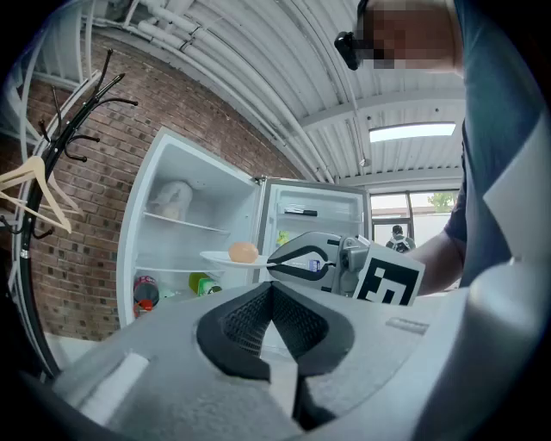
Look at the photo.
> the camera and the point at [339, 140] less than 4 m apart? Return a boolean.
True
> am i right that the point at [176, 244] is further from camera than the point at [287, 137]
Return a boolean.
False
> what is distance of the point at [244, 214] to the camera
It's 0.63 m away.
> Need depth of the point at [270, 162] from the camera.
Roughly 1.69 m from the viewpoint.
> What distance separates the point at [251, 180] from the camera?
Its depth is about 0.60 m.
